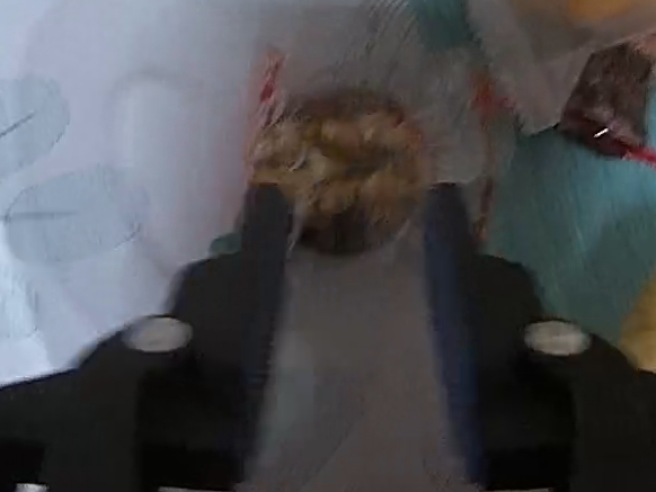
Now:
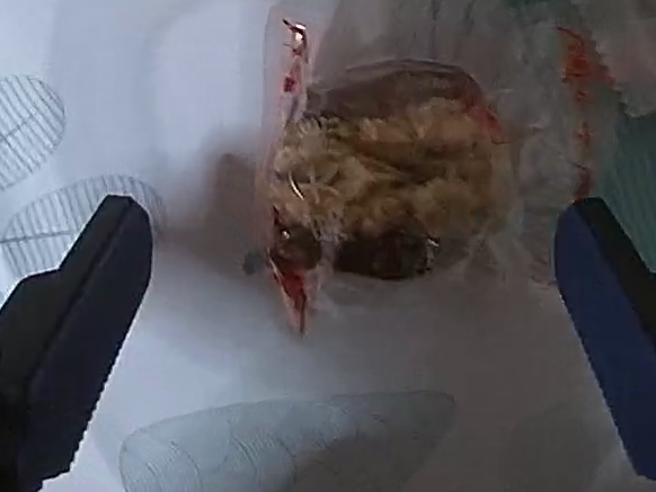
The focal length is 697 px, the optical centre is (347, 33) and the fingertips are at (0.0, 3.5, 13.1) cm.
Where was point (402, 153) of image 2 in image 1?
[352, 150]
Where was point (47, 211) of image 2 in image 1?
[47, 193]
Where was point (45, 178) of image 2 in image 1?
[47, 165]
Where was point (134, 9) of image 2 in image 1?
[135, 31]
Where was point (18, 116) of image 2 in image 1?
[27, 111]
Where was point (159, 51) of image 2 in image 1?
[154, 68]
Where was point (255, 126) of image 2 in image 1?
[231, 130]
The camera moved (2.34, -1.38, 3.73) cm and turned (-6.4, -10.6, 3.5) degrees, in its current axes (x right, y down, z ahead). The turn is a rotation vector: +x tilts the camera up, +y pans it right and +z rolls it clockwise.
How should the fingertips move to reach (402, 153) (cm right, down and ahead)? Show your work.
In image 1: (352, 150)
Lens distortion: small
Without the rotation = (352, 150) rotated by (6.4, 10.6, -3.5) degrees = (487, 68)
Shift in x = 487 - 402 = 85 px
Pixels from centre = 487 - 347 = 140 px
Depth = (focal length * move right - pixels from centre * move ahead) / shift = (697 * 2.34 - 140 * 3.73) / 85 = (1630.98 - 522.2) / 85 = 1108.78 / 85 = 13.0 cm
Right of the camera = (x - centre x) * depth / focal length = (402 - 347) * 13.0 / 697 = 1.0 cm
Down from the camera = (y - centre y) * depth / focal length = (153 - 33) * 13.0 / 697 = 2.2 cm
From the fingertips = (right, down, depth) - fingertips = (1.0, 2.2, 13.0) - (0.0, 3.5, 13.1) = (1.0, -1.3, -0.1) cm
Between the fingers? maybe
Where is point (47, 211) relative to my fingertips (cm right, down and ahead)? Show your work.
In image 1: (47, 193)
Lens distortion: significant, but it mostly cancels in the depth
Without the rotation = (47, 193) rotated by (6.4, 10.6, -3.5) degrees = (201, 119)
Shift in x = 201 - 47 = 154 px
Pixels from centre = 201 - 347 = -146 px
Depth = (focal length * move right - pixels from centre * move ahead) / shift = (697 * 2.34 - (-146) * 3.73) / 154 = (1630.98 - (-544.58)) / 154 = 2175.56 / 154 = 14.1 cm
Right of the camera ≈ -6.7 cm
Down from the camera ≈ 4.0 cm
From the fingertips = (right, down, depth) - fingertips = (-6.7, 4.0, 14.1) - (0.0, 3.5, 13.1) = (-6.7, 0.5, 1.0) cm
Between the fingers? no
